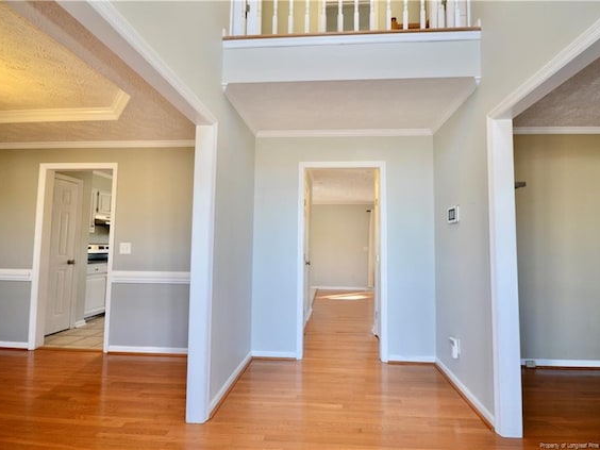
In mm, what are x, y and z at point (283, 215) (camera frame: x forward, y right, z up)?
(3158, -162, 98)

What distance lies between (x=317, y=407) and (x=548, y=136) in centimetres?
315

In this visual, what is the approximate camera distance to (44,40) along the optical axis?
1770 mm

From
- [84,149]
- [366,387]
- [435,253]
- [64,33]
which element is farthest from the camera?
[84,149]

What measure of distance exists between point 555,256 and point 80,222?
544cm

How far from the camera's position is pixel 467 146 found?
224 cm

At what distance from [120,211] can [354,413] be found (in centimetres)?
300

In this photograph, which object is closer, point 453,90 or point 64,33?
point 64,33

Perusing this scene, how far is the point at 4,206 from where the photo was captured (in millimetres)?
3579

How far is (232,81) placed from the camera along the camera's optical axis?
2.30 metres

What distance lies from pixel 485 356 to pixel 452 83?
1897 millimetres

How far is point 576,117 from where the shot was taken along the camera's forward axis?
2.47 meters

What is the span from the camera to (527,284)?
279cm

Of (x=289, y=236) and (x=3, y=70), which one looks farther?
(x=289, y=236)

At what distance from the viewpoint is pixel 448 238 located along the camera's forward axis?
2.61 m

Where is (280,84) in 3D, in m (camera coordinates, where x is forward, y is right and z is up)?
(2.29, -0.14, 1.04)

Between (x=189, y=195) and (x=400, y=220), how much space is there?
2.18 metres

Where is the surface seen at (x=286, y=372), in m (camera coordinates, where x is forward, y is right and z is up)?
(2.74, -0.11, -1.31)

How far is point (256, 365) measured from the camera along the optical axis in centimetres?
293

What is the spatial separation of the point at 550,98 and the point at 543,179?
1.01 m

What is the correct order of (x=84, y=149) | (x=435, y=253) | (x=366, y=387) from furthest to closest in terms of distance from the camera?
1. (x=84, y=149)
2. (x=435, y=253)
3. (x=366, y=387)

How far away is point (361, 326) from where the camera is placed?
4304mm
